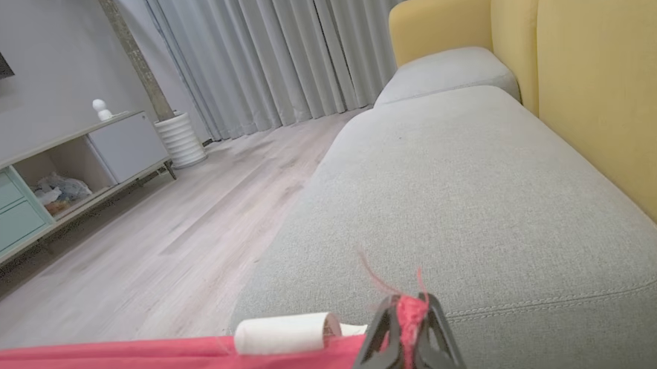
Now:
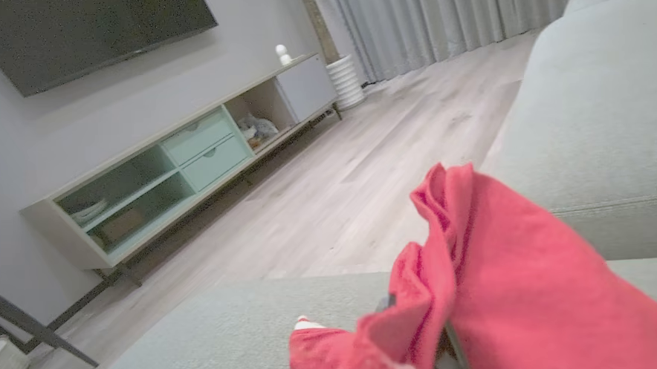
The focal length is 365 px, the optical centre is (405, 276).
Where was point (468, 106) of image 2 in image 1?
[303, 176]
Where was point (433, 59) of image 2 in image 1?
[279, 122]
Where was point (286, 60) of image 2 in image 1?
[105, 116]
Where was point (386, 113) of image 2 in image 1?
[224, 176]
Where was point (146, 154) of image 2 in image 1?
out of view
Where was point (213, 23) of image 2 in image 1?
[7, 73]
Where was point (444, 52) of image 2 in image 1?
[290, 117]
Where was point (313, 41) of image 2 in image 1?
[141, 97]
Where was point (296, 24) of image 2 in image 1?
[120, 78]
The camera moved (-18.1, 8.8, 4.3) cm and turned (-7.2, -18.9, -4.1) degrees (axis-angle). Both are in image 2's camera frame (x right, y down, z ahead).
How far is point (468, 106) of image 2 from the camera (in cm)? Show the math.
Match in image 1: (303, 176)
Lens distortion: small
Corrected for the turn = (303, 176) rotated by (7.2, 18.9, 4.1) degrees = (433, 126)
Parallax in x = 433 - 468 = -35 px
Pixels from centre = 433 - 405 = 28 px
Depth = (focal length * move right - pixels from centre * move ahead) / parallax = (365 * (-18.1) - 28 * 4.3) / (-35) = (-6606.5 - 120.4) / (-35) = -6726.9 / (-35) = 192.2 cm
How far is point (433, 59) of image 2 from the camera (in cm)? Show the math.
Match in image 1: (279, 122)
Lens distortion: small
Corrected for the turn = (279, 122) rotated by (7.2, 18.9, 4.1) degrees = (413, 70)
Parallax in x = 413 - 433 = -20 px
Pixels from centre = 413 - 405 = 8 px
Depth = (focal length * move right - pixels from centre * move ahead) / parallax = (365 * (-18.1) - 8 * 4.3) / (-20) = (-6606.5 - 34.4) / (-20) = -6640.9 / (-20) = 332.0 cm
